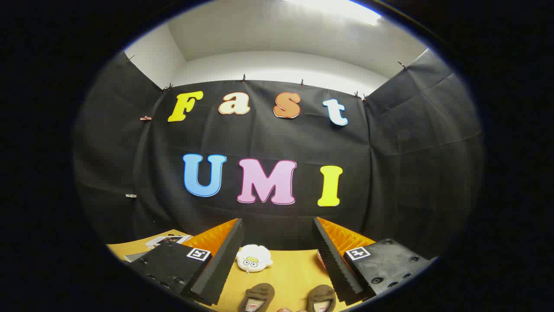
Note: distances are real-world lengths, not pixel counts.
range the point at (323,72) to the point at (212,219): 2052 mm
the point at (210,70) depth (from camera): 1207 mm
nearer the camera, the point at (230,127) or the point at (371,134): the point at (230,127)
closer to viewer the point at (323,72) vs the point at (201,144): the point at (201,144)
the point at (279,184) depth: 882 mm
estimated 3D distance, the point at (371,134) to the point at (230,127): 1227 mm
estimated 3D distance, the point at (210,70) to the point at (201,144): 1202 mm
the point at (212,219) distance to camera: 779 mm
